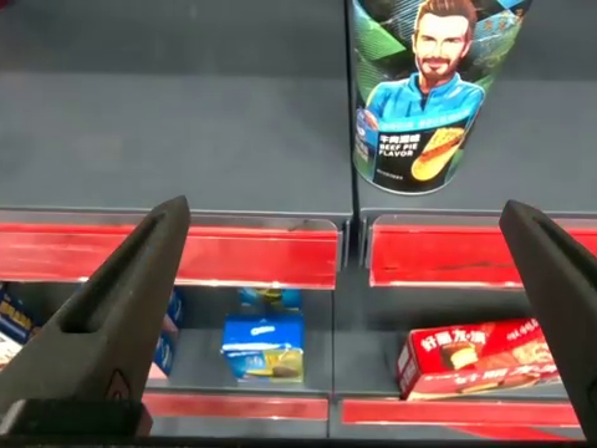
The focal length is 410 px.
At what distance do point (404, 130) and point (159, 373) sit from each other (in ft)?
1.58

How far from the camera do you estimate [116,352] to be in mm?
79

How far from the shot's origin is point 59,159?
11.21 inches

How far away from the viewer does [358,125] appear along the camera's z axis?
0.741ft

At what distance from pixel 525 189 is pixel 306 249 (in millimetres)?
136

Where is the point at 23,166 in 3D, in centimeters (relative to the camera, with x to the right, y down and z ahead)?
(-18.5, -3.9, 28.2)

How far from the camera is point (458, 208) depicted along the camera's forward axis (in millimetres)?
232

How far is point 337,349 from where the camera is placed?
57.5 centimetres

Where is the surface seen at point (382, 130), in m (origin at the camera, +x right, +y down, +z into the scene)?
(0.044, -0.049, 0.210)

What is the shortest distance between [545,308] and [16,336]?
59.8 cm

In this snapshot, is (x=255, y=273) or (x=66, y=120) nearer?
(x=255, y=273)

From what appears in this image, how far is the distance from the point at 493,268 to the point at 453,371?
10.66 inches

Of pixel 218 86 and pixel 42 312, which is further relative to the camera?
pixel 42 312

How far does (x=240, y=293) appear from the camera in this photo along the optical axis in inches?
23.66

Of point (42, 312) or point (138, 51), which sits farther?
point (42, 312)

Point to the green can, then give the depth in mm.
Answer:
(435,88), 187 mm

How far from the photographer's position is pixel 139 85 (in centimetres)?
33.3

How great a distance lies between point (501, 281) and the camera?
23.5 cm
